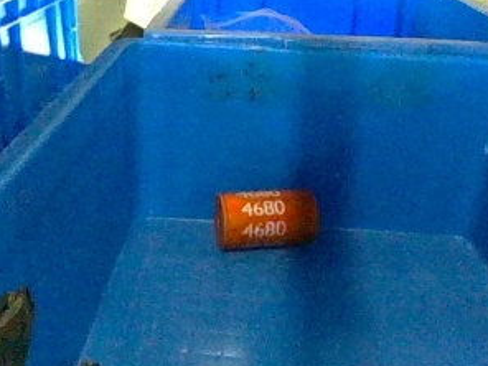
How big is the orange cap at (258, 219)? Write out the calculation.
True size ~ 8.5 cm
Endpoints: (215, 223), (318, 215)
Size in pixels = sqrt((318 - 215)**2 + (223 - 215)**2) = 103 px
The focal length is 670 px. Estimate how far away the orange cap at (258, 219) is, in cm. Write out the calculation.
Distance from the camera = focal length * true size / size in pixels = 670 * 8.5 / 103 = 55.3 cm
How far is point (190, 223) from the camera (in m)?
0.57
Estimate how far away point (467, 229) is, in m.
0.56
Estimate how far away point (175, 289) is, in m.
0.48
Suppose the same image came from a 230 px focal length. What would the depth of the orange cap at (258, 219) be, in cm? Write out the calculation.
Distance from the camera = focal length * true size / size in pixels = 230 * 8.5 / 103 = 19.0 cm
